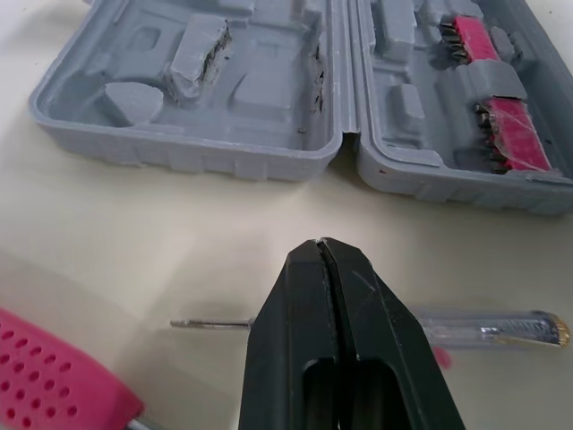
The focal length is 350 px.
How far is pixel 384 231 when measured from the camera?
14.6 centimetres

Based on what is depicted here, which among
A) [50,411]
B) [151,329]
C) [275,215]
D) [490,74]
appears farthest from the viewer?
[490,74]

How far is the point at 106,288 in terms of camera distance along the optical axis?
4.95 inches

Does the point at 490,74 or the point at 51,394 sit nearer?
the point at 51,394

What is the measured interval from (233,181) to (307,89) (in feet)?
0.206

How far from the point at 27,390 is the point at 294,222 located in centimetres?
9.9

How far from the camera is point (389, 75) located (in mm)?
185

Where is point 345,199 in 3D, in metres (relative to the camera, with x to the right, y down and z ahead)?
(0.024, -0.006, 0.153)

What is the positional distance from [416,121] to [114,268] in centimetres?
14.6

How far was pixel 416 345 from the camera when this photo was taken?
0.198 feet

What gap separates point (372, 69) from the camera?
0.185 metres

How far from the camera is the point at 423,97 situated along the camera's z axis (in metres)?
0.183

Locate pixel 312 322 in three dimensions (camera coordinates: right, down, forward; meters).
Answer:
(0.004, 0.019, 0.061)

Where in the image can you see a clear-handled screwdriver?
[483, 330]

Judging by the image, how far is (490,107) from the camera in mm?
169

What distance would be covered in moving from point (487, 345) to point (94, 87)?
0.201m

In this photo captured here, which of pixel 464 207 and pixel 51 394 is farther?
pixel 464 207

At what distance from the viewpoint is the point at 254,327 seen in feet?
0.222
